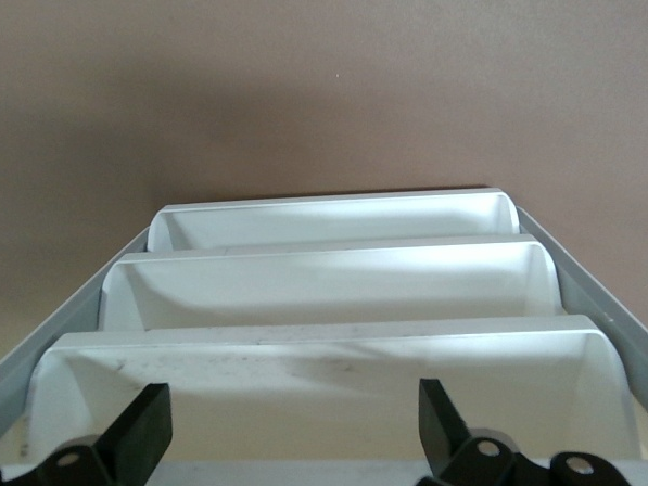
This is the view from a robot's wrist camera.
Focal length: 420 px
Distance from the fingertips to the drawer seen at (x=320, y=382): 0.028 meters.
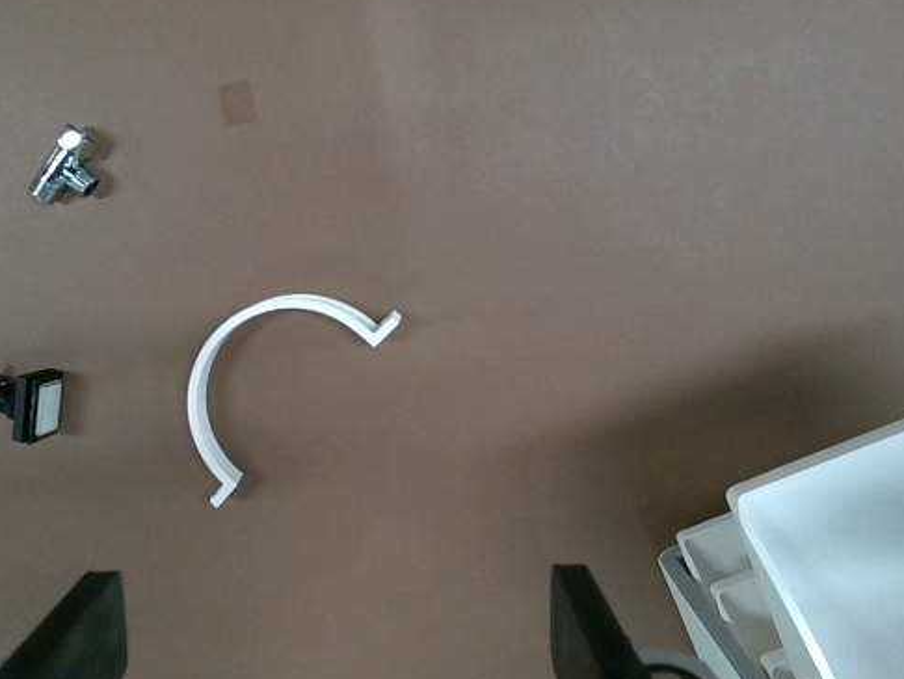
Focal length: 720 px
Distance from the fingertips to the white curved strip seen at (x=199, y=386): 0.389 meters.
